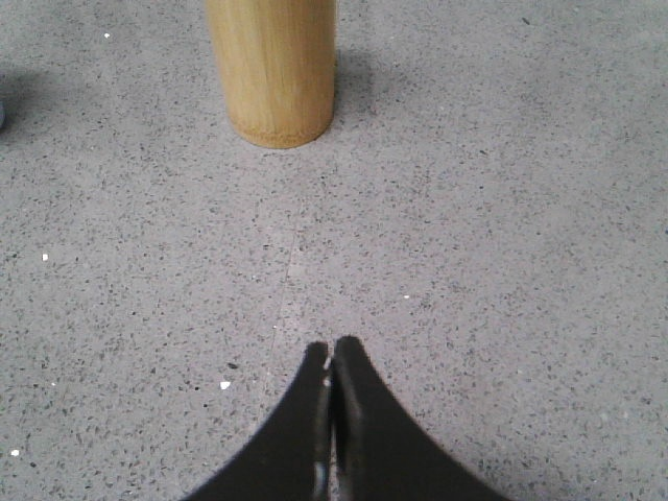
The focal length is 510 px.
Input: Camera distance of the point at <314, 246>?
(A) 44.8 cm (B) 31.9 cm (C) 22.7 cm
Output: B
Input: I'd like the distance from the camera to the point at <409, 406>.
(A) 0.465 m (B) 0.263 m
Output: B
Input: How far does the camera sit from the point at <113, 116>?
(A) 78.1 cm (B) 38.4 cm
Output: B
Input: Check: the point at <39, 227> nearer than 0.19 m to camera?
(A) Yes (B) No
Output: B
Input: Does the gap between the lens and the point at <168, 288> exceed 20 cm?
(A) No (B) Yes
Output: B
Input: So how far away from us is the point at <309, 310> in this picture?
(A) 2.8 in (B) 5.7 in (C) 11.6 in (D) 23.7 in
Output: C
